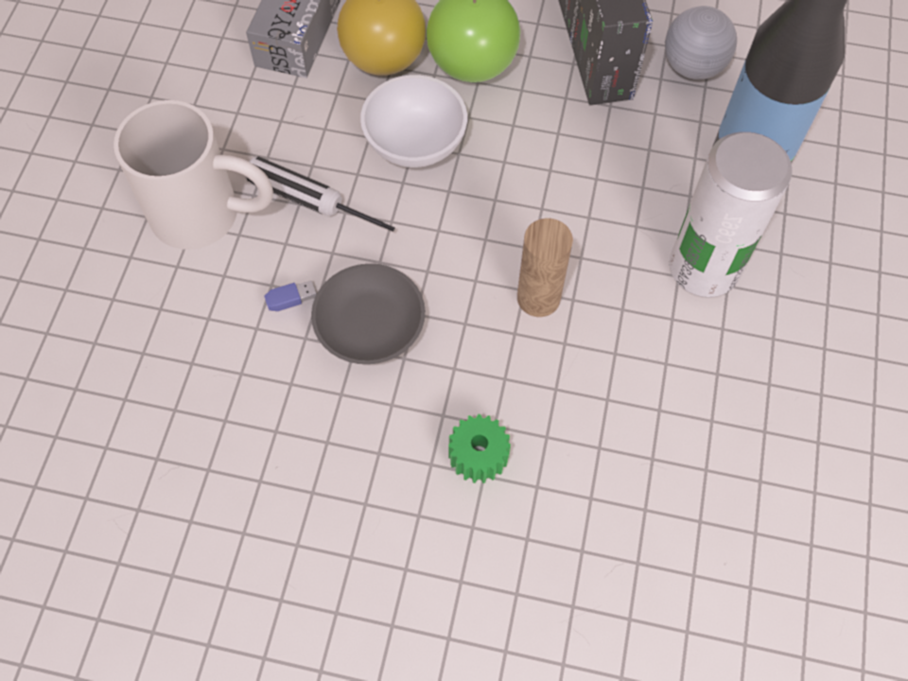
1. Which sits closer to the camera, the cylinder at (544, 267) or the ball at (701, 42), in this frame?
the cylinder
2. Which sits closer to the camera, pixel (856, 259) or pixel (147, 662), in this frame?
pixel (147, 662)
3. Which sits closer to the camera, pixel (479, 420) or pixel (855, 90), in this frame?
pixel (479, 420)
